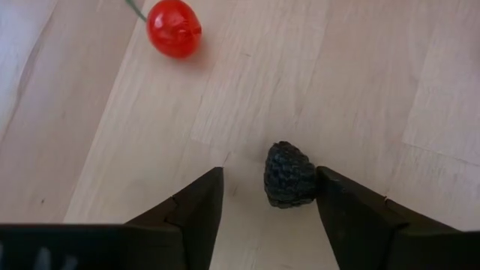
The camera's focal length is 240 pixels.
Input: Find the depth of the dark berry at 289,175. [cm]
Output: 9.2 cm
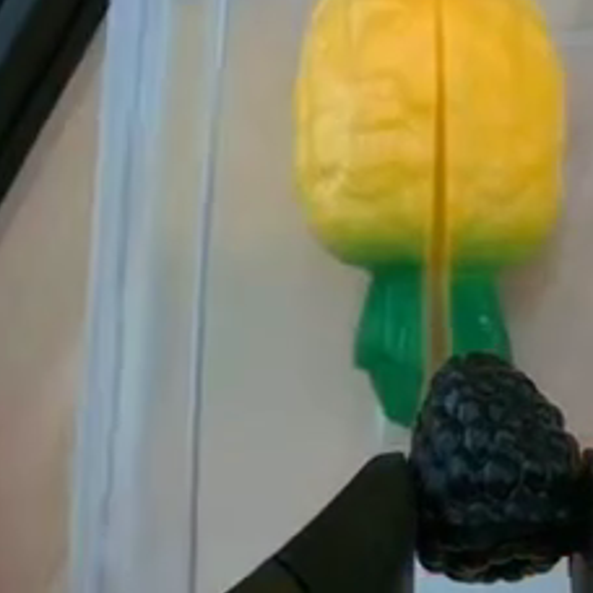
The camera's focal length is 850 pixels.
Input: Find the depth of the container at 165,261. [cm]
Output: 17.8 cm
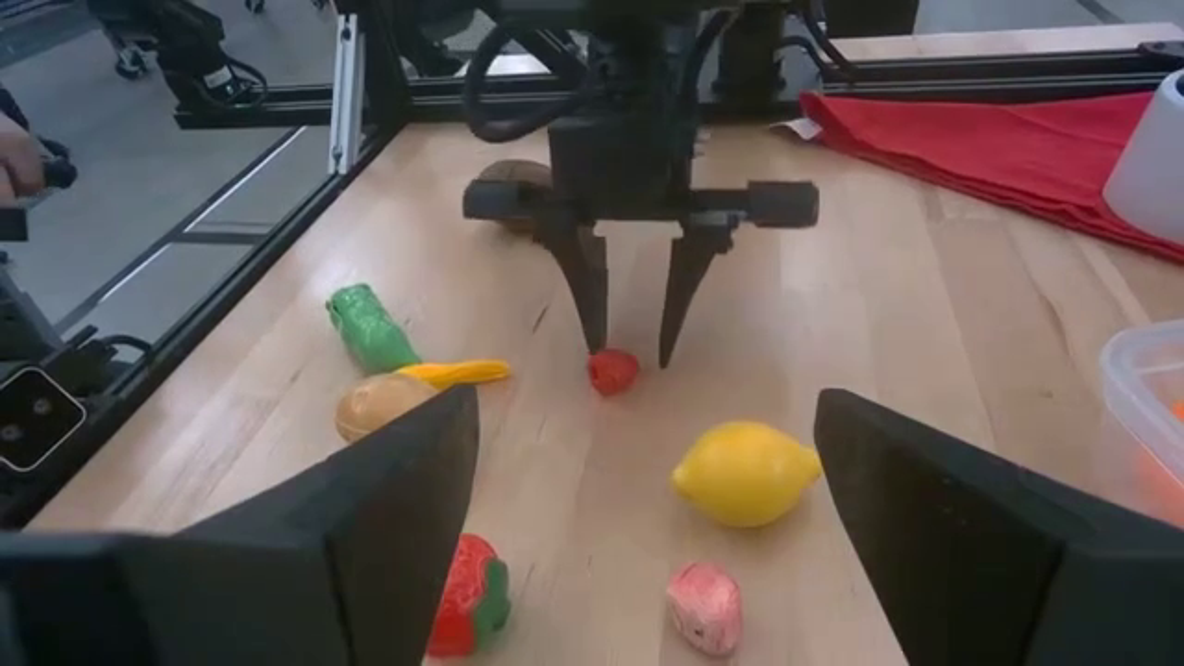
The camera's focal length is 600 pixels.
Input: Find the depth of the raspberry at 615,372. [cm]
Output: 31.8 cm
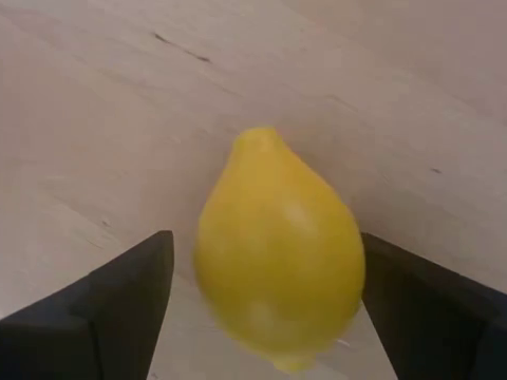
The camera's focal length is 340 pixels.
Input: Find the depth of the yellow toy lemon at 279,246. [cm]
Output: 7.6 cm
